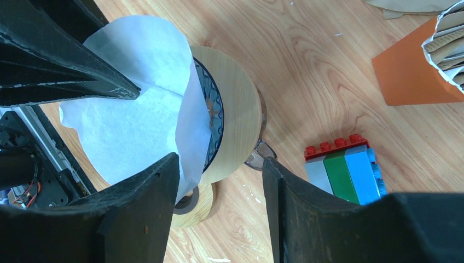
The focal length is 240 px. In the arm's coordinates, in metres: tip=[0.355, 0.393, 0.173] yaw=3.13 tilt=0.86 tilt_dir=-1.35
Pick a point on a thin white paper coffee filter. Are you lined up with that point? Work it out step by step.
Thin white paper coffee filter: pixel (131, 131)
Going straight down, the gripper lands at: (237, 149)
Offset right in the picture ≈ -0.067 m
Offset up in the picture ≈ 0.016 m
Picture right, in the arm's axes = (cos(yaw), sin(yaw)) = (cos(3.13), sin(3.13)) = (-1.000, 0.012)
Picture up, in the arm's axes = (-sin(yaw), cos(yaw)) = (-0.012, -1.000)
Move = offset right × picture right + offset up × picture up = -0.067 × (-1.000, 0.012) + 0.016 × (-0.012, -1.000) = (0.067, -0.017) m
New position = tip + move = (0.355, 0.393) + (0.067, -0.017) = (0.422, 0.376) m
Distance to move = √(0.067² + (-0.017)²) = 0.069 m
Lined up (within 0.02 m)? 0.069 ≥ 0.02, so no
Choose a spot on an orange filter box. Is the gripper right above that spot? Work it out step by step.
Orange filter box: pixel (413, 82)
Going straight down, the gripper lands at: (237, 149)
Offset right in the picture ≈ 0.131 m
Offset up in the picture ≈ 0.052 m
Picture right, in the arm's axes = (cos(yaw), sin(yaw)) = (cos(3.13), sin(3.13)) = (-1.000, 0.012)
Picture up, in the arm's axes = (-sin(yaw), cos(yaw)) = (-0.012, -1.000)
Move = offset right × picture right + offset up × picture up = 0.131 × (-1.000, 0.012) + 0.052 × (-0.012, -1.000) = (-0.132, -0.050) m
New position = tip + move = (0.355, 0.393) + (-0.132, -0.050) = (0.223, 0.343) m
Distance to move = √((-0.132)² + (-0.050)²) = 0.141 m
Lined up (within 0.02 m)? 0.141 ≥ 0.02, so no
